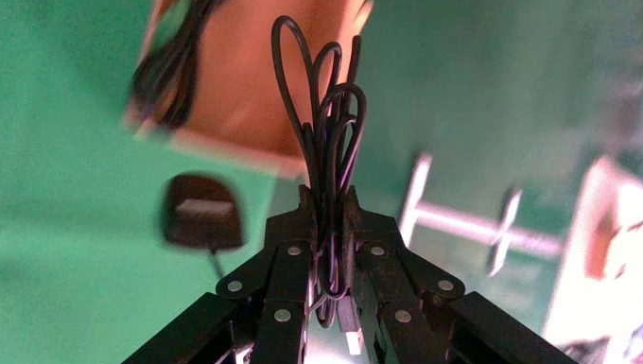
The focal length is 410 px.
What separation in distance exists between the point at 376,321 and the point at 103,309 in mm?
377

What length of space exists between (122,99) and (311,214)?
0.996 feet

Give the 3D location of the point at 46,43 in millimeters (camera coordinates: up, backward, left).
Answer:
(113, -323, 223)

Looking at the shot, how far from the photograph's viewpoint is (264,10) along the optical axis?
44.7cm

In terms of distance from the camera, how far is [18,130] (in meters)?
0.318

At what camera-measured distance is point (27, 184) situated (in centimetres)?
32.8

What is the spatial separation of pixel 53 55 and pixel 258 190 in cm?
23.9

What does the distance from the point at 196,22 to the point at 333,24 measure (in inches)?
6.30

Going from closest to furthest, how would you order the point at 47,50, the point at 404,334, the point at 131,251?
the point at 404,334 < the point at 47,50 < the point at 131,251

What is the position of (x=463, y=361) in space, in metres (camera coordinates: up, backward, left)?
(-0.041, -0.095, -0.032)

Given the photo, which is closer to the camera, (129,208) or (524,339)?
(524,339)

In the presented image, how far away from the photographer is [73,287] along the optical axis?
36.2 cm

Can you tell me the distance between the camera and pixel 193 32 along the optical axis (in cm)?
40.0

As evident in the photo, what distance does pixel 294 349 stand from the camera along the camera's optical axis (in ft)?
0.262

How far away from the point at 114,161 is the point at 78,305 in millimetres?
139

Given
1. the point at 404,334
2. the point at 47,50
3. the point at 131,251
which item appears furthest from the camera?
the point at 131,251

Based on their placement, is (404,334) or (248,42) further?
(248,42)

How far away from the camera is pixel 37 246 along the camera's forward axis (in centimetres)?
33.9

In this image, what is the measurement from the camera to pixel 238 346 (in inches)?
3.77

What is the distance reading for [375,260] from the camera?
0.359ft

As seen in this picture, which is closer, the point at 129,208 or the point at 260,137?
the point at 129,208

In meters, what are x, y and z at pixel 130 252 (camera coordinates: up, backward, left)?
(-0.070, -0.392, 0.187)
